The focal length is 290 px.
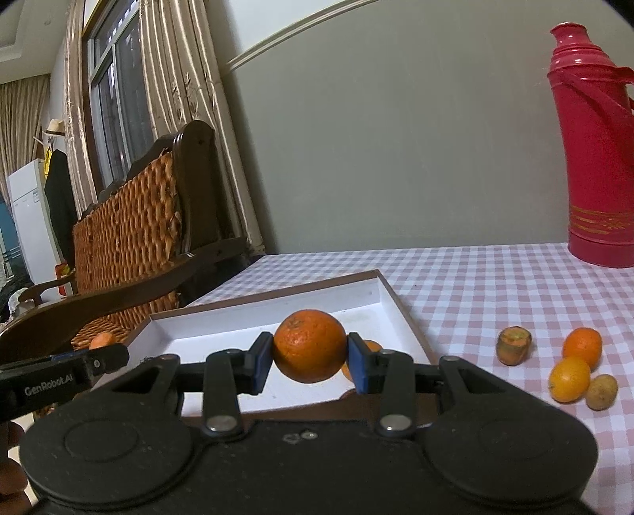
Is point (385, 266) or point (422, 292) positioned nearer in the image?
point (422, 292)

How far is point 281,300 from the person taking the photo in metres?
0.37

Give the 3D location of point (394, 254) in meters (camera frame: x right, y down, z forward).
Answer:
(0.156, -0.025, 0.530)

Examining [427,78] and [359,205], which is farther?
[359,205]

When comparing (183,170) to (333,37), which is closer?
(333,37)

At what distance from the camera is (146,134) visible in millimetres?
1164

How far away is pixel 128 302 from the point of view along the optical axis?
1.556ft

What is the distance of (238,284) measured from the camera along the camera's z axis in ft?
1.90

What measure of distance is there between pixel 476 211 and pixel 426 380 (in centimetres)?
50.2

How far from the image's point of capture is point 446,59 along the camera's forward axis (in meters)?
0.40

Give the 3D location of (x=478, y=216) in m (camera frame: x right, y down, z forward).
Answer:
(0.316, -0.096, 0.484)

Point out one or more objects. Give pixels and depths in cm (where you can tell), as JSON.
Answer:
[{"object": "red thermos", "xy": [594, 158]}, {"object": "large orange", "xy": [310, 346], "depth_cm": 12.6}, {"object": "brownish fruit", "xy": [601, 391]}]

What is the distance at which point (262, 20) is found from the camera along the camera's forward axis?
573mm

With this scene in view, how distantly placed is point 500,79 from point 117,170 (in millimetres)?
2077

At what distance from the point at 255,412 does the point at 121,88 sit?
5.881ft

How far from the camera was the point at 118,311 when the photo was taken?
456 millimetres

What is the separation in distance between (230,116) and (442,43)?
570 mm

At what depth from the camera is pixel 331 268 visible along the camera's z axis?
1.784ft
